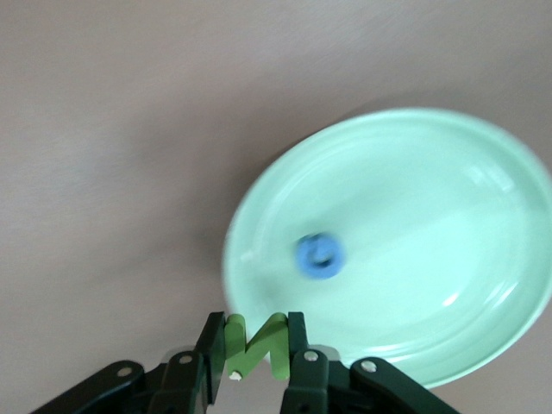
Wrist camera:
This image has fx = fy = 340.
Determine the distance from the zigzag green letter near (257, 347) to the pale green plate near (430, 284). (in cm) 13.9 cm
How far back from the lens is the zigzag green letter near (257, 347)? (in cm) 14.9 cm
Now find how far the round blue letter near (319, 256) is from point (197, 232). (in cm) 8.3 cm
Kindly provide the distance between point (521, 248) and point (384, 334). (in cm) 10.7 cm
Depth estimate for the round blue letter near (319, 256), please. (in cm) 21.7 cm
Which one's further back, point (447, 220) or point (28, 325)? point (28, 325)
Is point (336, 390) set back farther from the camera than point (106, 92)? nope
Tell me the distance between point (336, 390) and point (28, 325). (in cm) 27.1 cm
